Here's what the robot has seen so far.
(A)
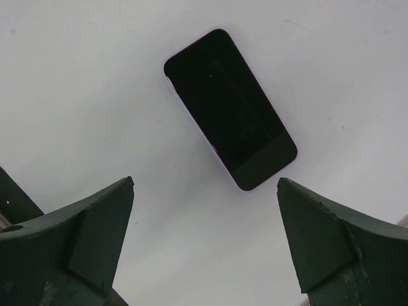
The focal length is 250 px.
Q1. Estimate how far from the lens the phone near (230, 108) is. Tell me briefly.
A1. Roughly 23.8 centimeters.

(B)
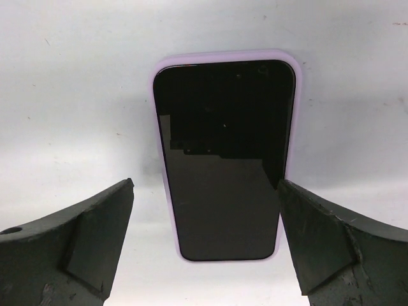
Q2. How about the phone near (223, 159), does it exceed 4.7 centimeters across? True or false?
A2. True.

